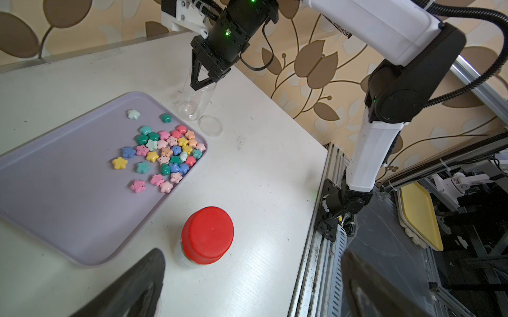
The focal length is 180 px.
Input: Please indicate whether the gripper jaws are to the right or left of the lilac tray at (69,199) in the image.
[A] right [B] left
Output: A
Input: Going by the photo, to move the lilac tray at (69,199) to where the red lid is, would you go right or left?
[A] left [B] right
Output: B
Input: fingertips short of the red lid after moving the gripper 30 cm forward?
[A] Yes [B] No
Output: B
